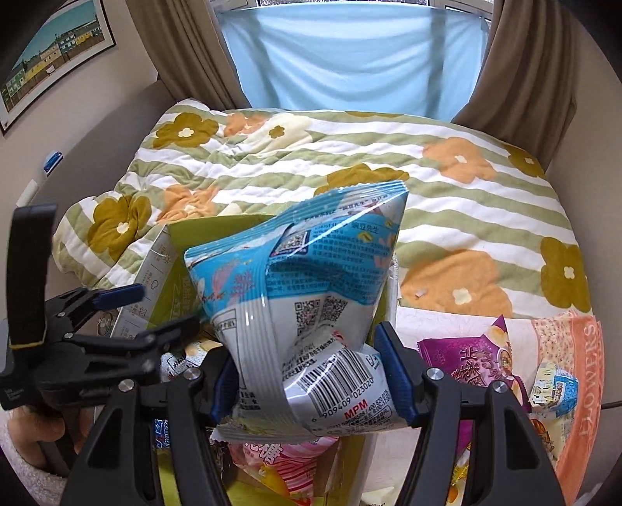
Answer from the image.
### What's farther from the viewpoint: the spot at pixel (338,135) or the blue-and-white snack bag at pixel (311,296)?
A: the spot at pixel (338,135) B: the blue-and-white snack bag at pixel (311,296)
A

### The spot at pixel (338,135) and the purple snack bag at pixel (478,358): distance?
A: 33 inches B: 21 inches
A

### What's the length of the vector from the spot at pixel (268,447) to the blue-and-white snack bag at pixel (311,296)?
A: 6 inches B: 13 inches C: 29 inches
A

### Tell me the distance between the camera and the purple snack bag at pixel (478,358).
A: 13 inches B: 7 inches C: 25 inches D: 4 inches
B

### What distance separates the spot at pixel (140,148) from the camera?
A: 57 inches B: 29 inches
B

